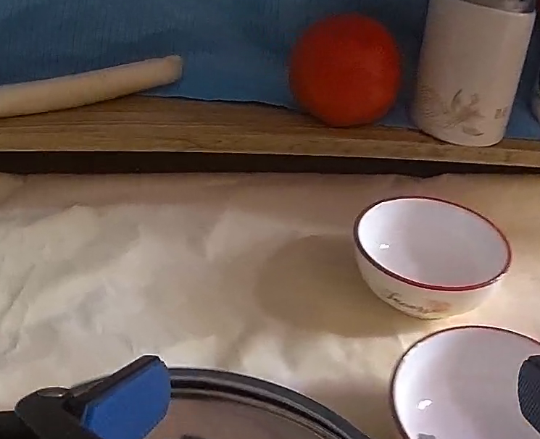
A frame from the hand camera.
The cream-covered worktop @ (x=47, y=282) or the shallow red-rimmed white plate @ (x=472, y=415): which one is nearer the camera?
the shallow red-rimmed white plate

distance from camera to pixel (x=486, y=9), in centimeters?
Roughly 27.4 cm.

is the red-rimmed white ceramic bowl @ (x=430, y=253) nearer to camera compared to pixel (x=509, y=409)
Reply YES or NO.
NO

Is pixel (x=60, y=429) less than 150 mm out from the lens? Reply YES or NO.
YES

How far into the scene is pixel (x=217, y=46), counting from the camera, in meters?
Approximately 0.367 m.

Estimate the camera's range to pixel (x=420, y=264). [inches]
Roughly 12.6 in.

